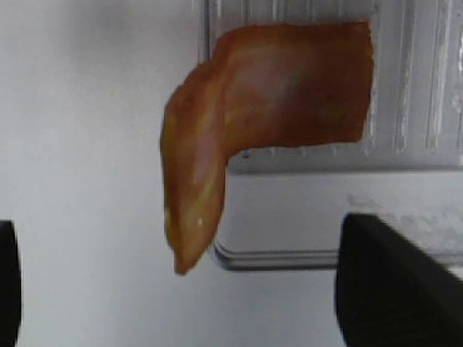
fingertip advance needed to reach the bacon strip @ (278, 94) (mm) = 96
left/right shift for the bacon strip @ (278, 94) (mm; count right as positive) = 37
